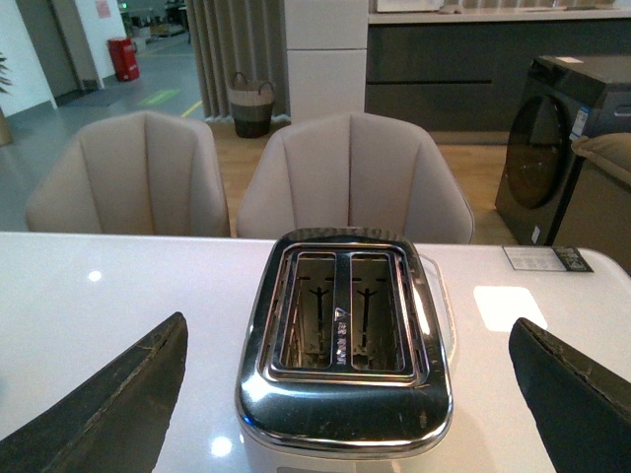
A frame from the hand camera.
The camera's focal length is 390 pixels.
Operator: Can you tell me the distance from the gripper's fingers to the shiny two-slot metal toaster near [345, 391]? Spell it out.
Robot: Eighteen centimetres
